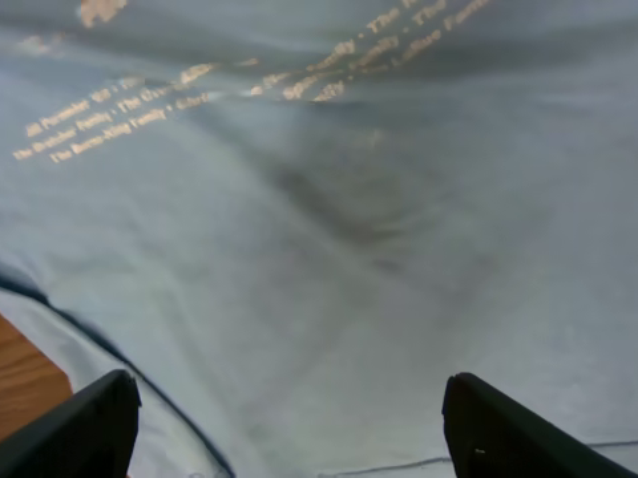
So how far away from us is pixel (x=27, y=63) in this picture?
Depth: 19.8 cm.
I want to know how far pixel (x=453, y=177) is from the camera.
19.4 cm from the camera.
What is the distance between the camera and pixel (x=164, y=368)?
Somewhere near 26.1 cm.
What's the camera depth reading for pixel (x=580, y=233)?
That's 19.7 cm.
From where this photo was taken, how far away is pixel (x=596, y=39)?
16.8 cm from the camera.
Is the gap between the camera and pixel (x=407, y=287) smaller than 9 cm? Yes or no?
no
